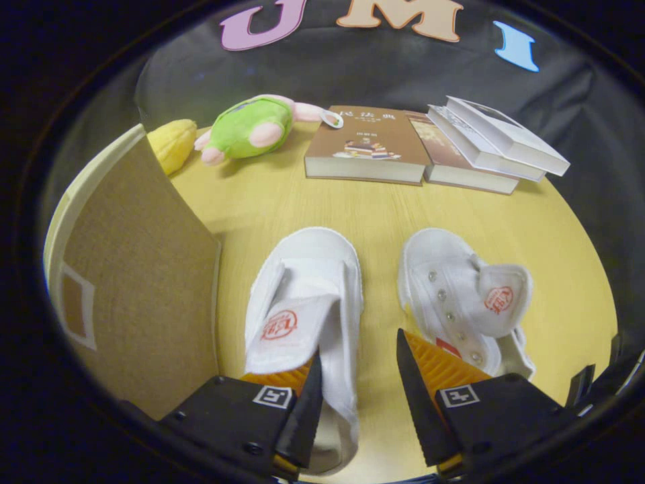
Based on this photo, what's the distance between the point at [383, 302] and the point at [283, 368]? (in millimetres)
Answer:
129 millimeters.
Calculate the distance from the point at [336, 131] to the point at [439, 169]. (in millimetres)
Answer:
177 millimeters.
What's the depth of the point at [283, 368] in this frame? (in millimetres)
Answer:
91 millimeters.
